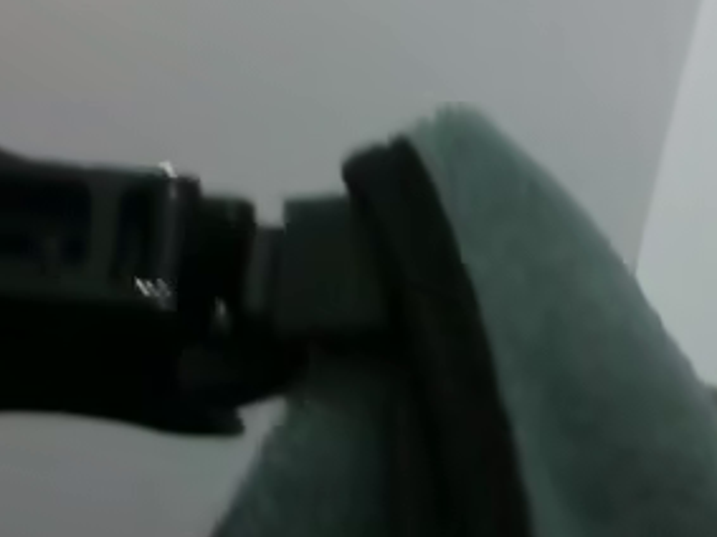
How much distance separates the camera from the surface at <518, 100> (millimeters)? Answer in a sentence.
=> Measured from the camera, the surface at <518, 100> is 750 millimeters away.
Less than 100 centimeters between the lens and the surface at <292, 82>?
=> yes
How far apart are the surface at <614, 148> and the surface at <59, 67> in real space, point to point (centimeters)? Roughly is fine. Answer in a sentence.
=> A string stretched from the surface at <614, 148> to the surface at <59, 67> would measure 27 centimeters.
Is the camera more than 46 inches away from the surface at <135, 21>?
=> no
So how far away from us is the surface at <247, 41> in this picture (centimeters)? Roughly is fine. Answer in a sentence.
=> The surface at <247, 41> is at a depth of 70 centimeters.
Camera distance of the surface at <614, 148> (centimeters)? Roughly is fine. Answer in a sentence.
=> The surface at <614, 148> is at a depth of 77 centimeters.
